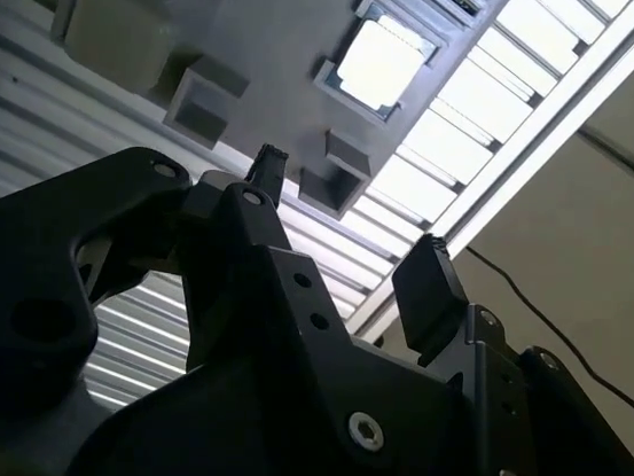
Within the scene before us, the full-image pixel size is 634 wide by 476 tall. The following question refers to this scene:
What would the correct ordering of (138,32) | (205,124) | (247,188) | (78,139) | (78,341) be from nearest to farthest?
(78,341) → (247,188) → (138,32) → (205,124) → (78,139)

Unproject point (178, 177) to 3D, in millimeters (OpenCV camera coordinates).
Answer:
(-31, -14, 104)

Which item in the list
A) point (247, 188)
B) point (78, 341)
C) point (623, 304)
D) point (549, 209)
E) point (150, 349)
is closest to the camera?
point (78, 341)

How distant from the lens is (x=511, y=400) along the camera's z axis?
8.5 centimetres

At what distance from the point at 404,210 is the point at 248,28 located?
6.70 inches

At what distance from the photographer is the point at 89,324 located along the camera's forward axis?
0.208 feet

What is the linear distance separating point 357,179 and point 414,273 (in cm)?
15.6

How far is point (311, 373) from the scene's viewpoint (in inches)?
2.62

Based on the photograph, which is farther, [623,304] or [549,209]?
[623,304]

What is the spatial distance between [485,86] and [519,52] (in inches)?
1.14

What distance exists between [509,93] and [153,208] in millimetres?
275

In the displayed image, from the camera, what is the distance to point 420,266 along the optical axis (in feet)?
0.478

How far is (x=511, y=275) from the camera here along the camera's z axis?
4.558 ft

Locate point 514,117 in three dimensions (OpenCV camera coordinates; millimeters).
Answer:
(137, -84, 306)

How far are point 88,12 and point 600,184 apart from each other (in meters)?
1.368

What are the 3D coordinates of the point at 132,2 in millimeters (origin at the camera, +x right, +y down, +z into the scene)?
(-59, -75, 144)

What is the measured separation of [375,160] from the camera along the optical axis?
12.52 inches

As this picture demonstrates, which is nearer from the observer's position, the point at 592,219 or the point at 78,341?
the point at 78,341

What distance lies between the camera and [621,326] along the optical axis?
1.479 metres

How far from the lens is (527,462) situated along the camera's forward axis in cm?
7.3

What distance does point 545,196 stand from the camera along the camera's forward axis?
123.6 centimetres

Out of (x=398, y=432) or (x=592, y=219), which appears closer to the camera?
(x=398, y=432)

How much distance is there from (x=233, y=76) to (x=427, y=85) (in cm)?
12.4
